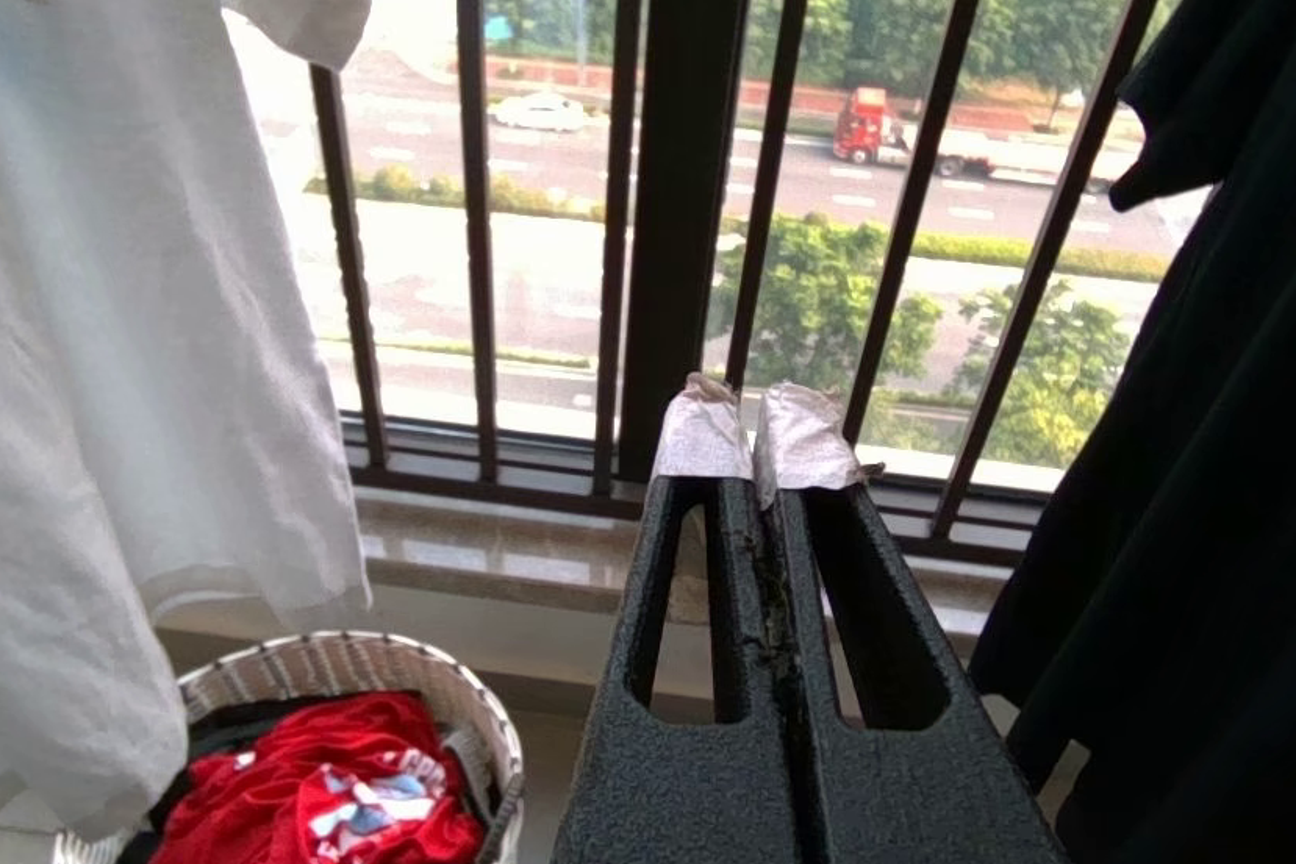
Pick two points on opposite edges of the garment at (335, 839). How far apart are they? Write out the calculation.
Actual span ≈ 25.8 cm
Edges: (163, 839), (482, 839)
Apparent span = 482 - 163 = 319 px
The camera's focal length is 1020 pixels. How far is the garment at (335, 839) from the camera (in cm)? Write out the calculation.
Distance = focal length × actual span / apparent span = 1020 × 25.8 / 319 = 82.5 cm
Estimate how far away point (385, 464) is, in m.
1.203
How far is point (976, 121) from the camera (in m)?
0.804
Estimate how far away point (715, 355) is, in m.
1.045
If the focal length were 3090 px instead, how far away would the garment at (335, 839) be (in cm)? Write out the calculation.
Distance = focal length × actual span / apparent span = 3090 × 25.8 / 319 = 249.9 cm
